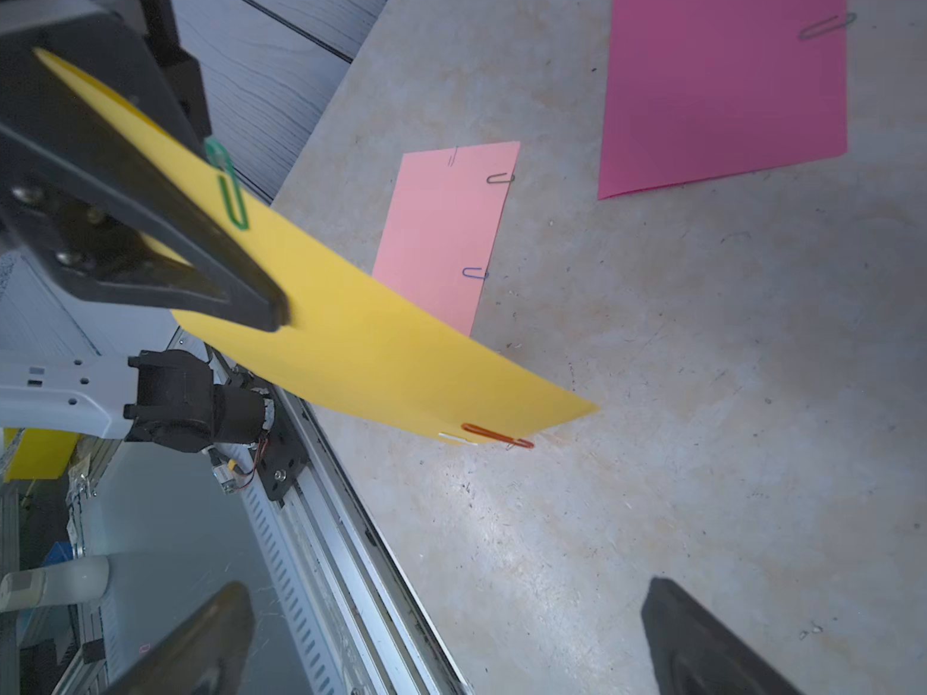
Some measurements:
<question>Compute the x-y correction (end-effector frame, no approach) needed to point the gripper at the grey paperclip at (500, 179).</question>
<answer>4.3 cm to the right, 6.2 cm up</answer>
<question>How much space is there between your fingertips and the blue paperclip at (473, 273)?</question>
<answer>30.1 cm</answer>
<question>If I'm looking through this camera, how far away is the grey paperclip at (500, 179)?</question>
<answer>37.1 cm</answer>
